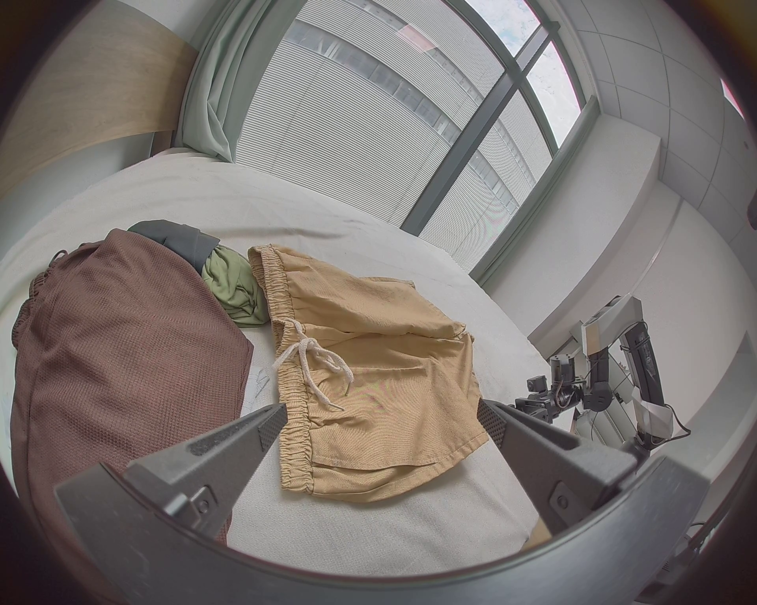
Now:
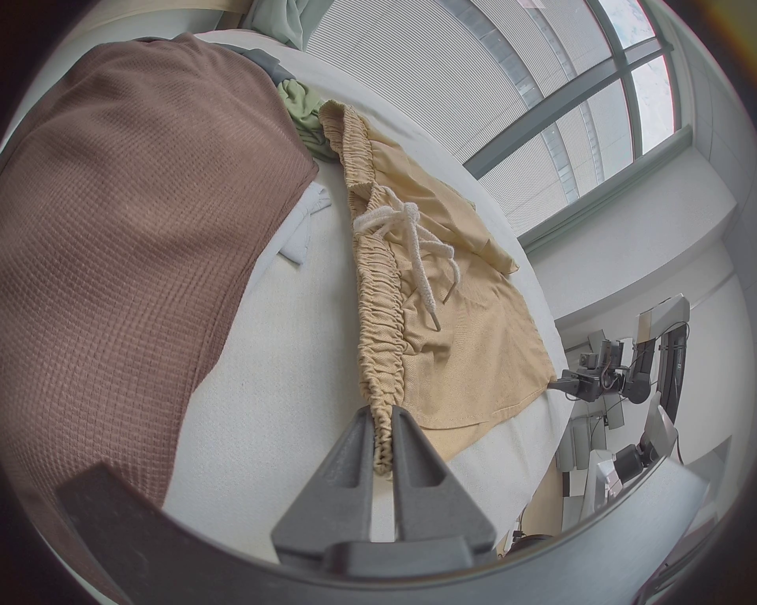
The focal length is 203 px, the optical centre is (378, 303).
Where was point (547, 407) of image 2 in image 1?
hidden
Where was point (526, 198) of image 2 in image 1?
[468, 234]
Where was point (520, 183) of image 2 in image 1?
[457, 223]
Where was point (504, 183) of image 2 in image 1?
[443, 228]
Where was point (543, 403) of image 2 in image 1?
hidden
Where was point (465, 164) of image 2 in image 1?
[404, 224]
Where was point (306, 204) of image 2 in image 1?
[250, 395]
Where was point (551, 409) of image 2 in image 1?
hidden
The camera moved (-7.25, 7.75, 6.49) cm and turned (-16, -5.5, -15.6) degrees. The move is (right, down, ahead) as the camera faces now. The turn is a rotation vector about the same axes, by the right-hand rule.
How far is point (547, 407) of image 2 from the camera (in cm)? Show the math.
Same point in image 1: hidden, so can't triangulate
Estimated depth ≈ 32.1 cm
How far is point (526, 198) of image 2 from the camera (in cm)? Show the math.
Same point in image 1: (468, 234)
Lens distortion: too large to triangulate
Estimated depth ≈ 134.3 cm
